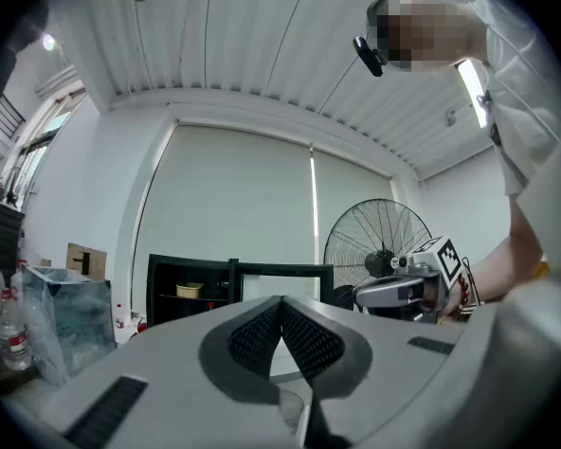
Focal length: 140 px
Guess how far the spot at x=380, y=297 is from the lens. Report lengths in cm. Maybe 15.3 cm.
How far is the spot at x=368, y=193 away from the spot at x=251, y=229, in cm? The distance is about 176.6 cm.
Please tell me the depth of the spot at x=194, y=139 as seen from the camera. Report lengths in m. Estimated at 1.316 m.
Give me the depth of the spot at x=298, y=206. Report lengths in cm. Its depth is about 148.8 cm.
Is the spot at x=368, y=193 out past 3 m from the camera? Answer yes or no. no
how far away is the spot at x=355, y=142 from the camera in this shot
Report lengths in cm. Somewhere near 179.9 cm.
